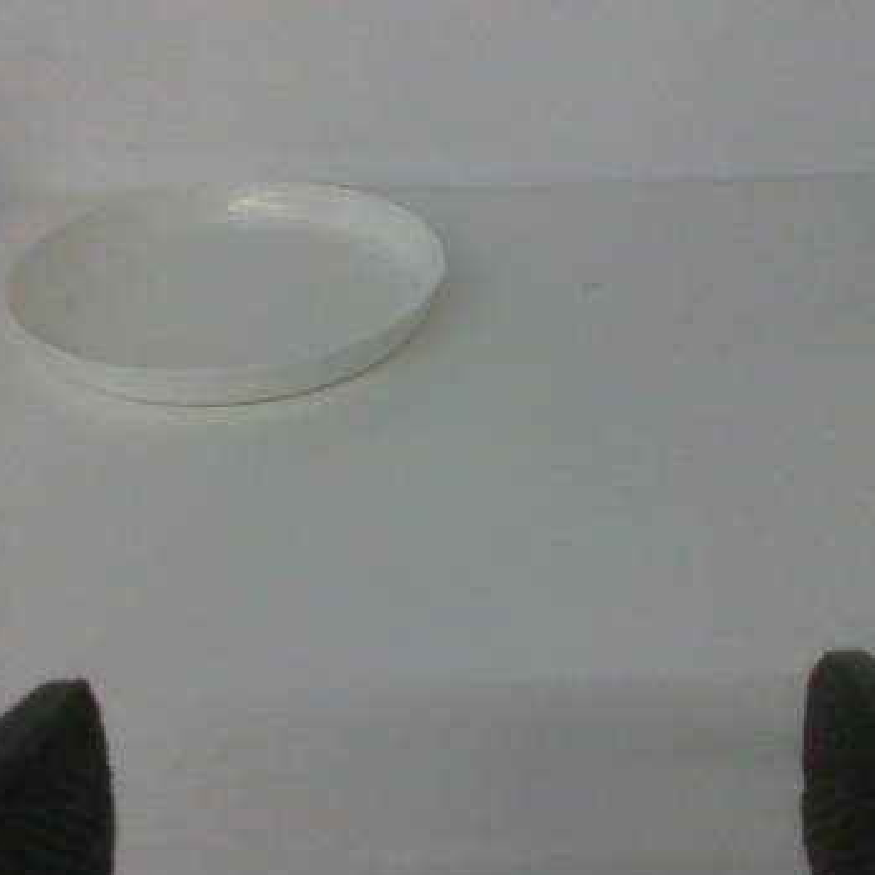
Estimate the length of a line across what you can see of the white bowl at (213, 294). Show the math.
True size: about 18.0 cm
Opposite edges: (12, 309), (438, 280)
Size in pixels = sqrt((438 - 12)^2 + (309 - 280)^2) = 427 px
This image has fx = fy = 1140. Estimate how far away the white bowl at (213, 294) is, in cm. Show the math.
Depth = focal length * true size / size in pixels = 1140 * 18.0 / 427 = 48.1 cm
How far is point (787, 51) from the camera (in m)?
0.582
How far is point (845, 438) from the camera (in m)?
0.408
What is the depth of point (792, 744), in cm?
29.3
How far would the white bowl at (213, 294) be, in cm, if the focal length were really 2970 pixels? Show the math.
Depth = focal length * true size / size in pixels = 2970 * 18.0 / 427 = 125.2 cm
